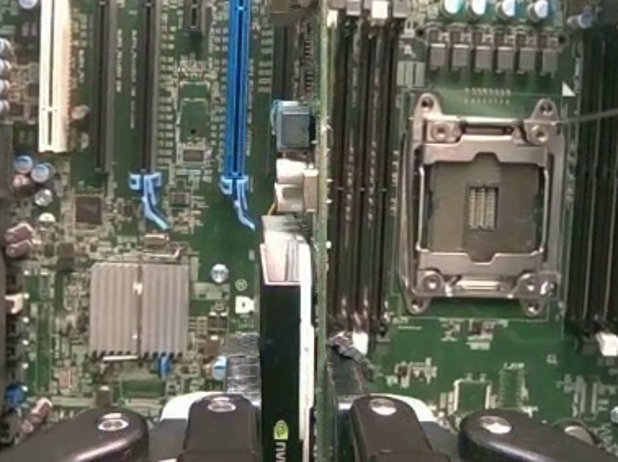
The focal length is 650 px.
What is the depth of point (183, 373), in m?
0.302
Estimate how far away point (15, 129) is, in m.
0.292
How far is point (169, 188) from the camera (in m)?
0.297
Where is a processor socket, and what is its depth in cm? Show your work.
Pixel: (481, 180)
Opposite edges: (477, 298), (483, 118)
Span in the image = √((483 − 477)² + (298 − 118)²) = 180 px
Actual span ≈ 8.3 cm
Depth = focal length × actual span ÷ span in the image = 650 × 8.3 ÷ 180 = 30.0 cm
